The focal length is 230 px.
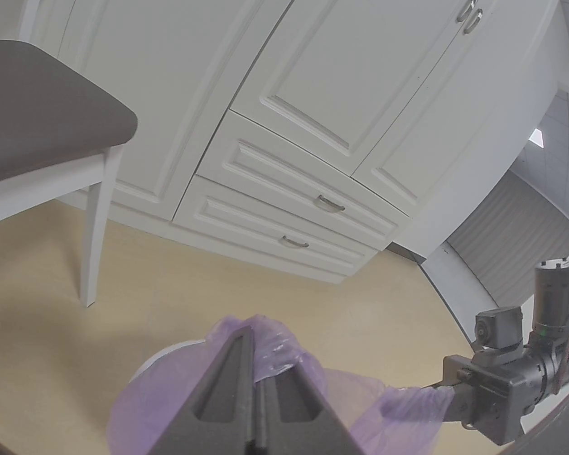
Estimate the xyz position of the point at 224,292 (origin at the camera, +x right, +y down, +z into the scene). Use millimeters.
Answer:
(-179, 197, 681)

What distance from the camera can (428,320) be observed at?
1456 millimetres

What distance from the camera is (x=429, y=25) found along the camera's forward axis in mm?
419

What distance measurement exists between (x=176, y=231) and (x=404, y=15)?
84.8cm

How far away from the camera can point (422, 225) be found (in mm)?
1943

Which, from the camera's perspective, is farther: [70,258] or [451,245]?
[451,245]

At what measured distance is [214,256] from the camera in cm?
76.1

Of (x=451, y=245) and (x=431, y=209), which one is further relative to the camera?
(x=451, y=245)

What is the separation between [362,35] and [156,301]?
2.622 ft

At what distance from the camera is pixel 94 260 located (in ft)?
1.066

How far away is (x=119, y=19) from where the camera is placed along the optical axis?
0.276 meters

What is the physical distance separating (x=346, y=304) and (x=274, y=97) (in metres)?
0.891

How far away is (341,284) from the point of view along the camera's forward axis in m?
1.127

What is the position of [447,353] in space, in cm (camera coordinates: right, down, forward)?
(107.4, 82.1, 128.2)

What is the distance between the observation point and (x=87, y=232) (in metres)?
0.286

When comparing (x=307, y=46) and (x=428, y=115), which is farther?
(x=428, y=115)

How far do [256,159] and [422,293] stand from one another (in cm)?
184.1

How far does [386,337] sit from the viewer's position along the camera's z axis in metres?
1.028

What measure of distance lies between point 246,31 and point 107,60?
0.959ft

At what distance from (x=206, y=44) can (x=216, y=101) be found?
123 millimetres

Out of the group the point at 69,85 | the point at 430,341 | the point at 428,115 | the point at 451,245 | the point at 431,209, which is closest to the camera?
the point at 69,85

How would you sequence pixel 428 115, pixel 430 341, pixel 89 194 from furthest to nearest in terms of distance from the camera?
pixel 430 341, pixel 428 115, pixel 89 194

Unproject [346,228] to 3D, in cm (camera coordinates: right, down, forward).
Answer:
(21.7, 0.4, 82.0)
